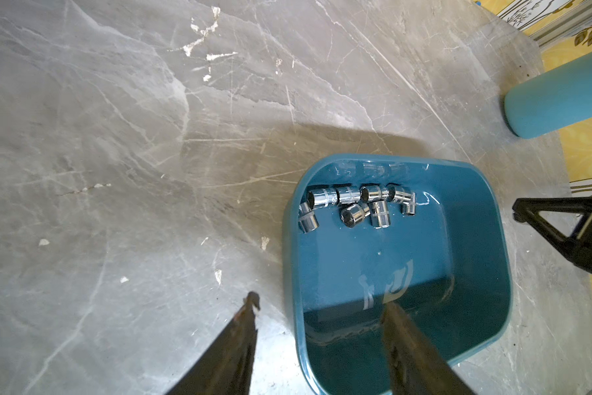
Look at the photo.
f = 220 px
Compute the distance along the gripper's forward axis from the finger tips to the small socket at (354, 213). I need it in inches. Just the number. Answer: 4.9
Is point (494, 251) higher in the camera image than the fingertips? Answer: yes
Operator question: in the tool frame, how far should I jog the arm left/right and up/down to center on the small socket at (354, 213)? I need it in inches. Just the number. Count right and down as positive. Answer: (1.4, 1.1)
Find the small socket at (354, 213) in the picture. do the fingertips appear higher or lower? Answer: lower
